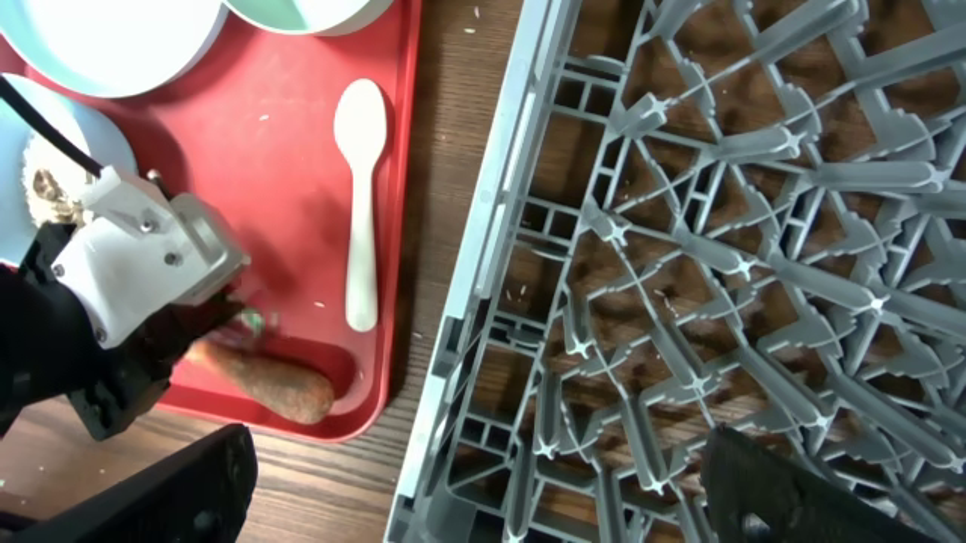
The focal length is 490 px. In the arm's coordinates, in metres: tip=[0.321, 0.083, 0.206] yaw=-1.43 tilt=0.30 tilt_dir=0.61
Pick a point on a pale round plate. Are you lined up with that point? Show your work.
Pale round plate: at (112, 47)
Going straight down, the gripper lands at: (527, 271)
Offset right in the image ≈ -0.277 m
Offset up in the image ≈ 0.143 m
Image right, in the arm's axes = (cos(yaw), sin(yaw)) = (cos(-1.43), sin(-1.43)) = (0.140, -0.990)
Image up, in the arm's axes = (-sin(yaw), cos(yaw)) = (0.990, 0.140)
Move = offset right × image right + offset up × image up = -0.277 × (0.140, -0.990) + 0.143 × (0.990, 0.140) = (0.103, 0.294) m
New position = tip + move = (0.321, 0.083) + (0.103, 0.294) = (0.424, 0.377) m
Length of the move = √(0.103² + 0.294²) = 0.312 m
Lined up (within 0.02 m)? 0.312 ≥ 0.02, so no
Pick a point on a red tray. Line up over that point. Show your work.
Red tray: at (230, 128)
Going straight down, the gripper lands at: (527, 271)
Offset right in the image ≈ -0.196 m
Offset up in the image ≈ 0.089 m
Image right, in the arm's axes = (cos(yaw), sin(yaw)) = (cos(-1.43), sin(-1.43)) = (0.140, -0.990)
Image up, in the arm's axes = (-sin(yaw), cos(yaw)) = (0.990, 0.140)
Move = offset right × image right + offset up × image up = -0.196 × (0.140, -0.990) + 0.089 × (0.990, 0.140) = (0.061, 0.207) m
New position = tip + move = (0.321, 0.083) + (0.061, 0.207) = (0.382, 0.290) m
Length of the move = √(0.061² + 0.207²) = 0.216 m
Lined up before moving (within 0.02 m)? 0.216 ≥ 0.02, so no
